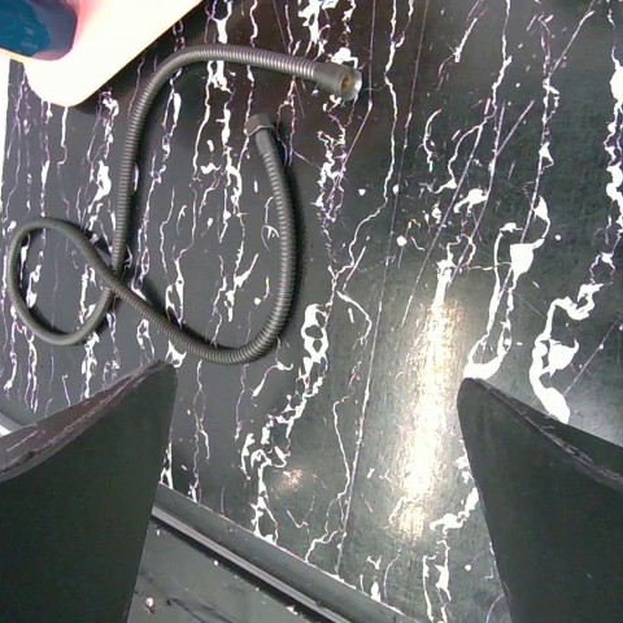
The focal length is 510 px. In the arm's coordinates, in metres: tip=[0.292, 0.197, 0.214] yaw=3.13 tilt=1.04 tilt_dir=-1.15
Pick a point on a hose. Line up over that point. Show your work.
Hose: at (340, 81)
Going straight down, the gripper lands at: (506, 355)
Gap right in the image ~ -0.101 m
Gap up in the image ~ 0.191 m
Image right, in the arm's axes = (cos(yaw), sin(yaw)) = (cos(3.13), sin(3.13)) = (-1.000, 0.012)
Image up, in the arm's axes = (-sin(yaw), cos(yaw)) = (-0.012, -1.000)
Move = gap right * image right + gap up * image up = -0.101 * (-1.000, 0.012) + 0.191 * (-0.012, -1.000) = (0.099, -0.192) m
Goal = tip + move = (0.292, 0.197) + (0.099, -0.192) = (0.391, 0.005) m
Distance to move = sqrt(0.099**2 + (-0.192)**2) = 0.216 m
Lined up already (within 0.02 m)? 0.216 >= 0.02, so no
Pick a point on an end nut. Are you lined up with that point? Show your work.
End nut: at (258, 122)
Going straight down, the gripper lands at: (506, 355)
Gap right in the image ~ -0.174 m
Gap up in the image ~ 0.178 m
Image right, in the arm's axes = (cos(yaw), sin(yaw)) = (cos(3.13), sin(3.13)) = (-1.000, 0.012)
Image up, in the arm's axes = (-sin(yaw), cos(yaw)) = (-0.012, -1.000)
Move = gap right * image right + gap up * image up = -0.174 * (-1.000, 0.012) + 0.178 * (-0.012, -1.000) = (0.172, -0.180) m
Goal = tip + move = (0.292, 0.197) + (0.172, -0.180) = (0.464, 0.017) m
Distance to move = sqrt(0.172**2 + (-0.180)**2) = 0.249 m
Lined up (within 0.02 m)? 0.249 >= 0.02, so no
